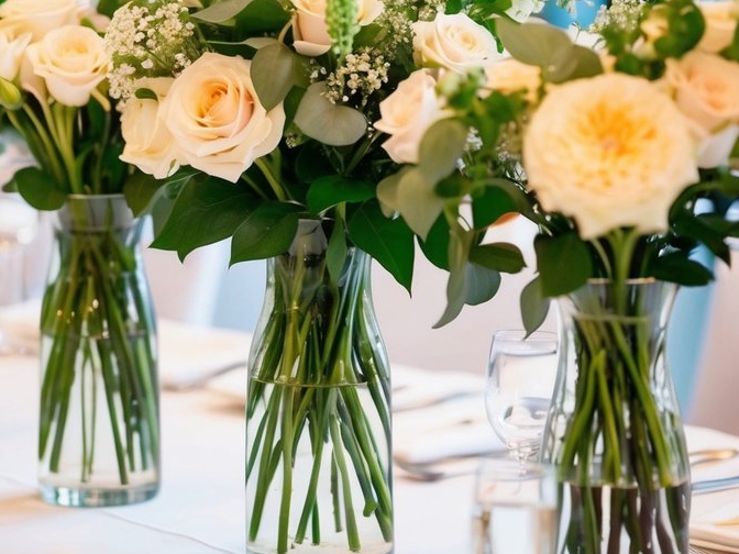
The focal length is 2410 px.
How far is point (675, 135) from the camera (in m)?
1.287
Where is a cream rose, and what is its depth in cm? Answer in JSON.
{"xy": [609, 153], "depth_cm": 128.9}
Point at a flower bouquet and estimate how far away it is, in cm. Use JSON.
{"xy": [304, 148], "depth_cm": 150.8}
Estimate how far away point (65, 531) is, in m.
1.629
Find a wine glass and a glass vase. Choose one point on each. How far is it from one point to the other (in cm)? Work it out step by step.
Wine glass: at (520, 388), depth ≈ 156.8 cm
Glass vase: at (617, 478), depth ≈ 136.6 cm
Gap in the image plane ≈ 4.2 cm
Depth gap = 156.8 − 136.6 = 20.2 cm
Straight-line distance = √(gap in the image plane² + depth gap²) = √(4.2² + 20.2²) = 20.6 cm
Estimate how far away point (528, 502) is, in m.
1.251
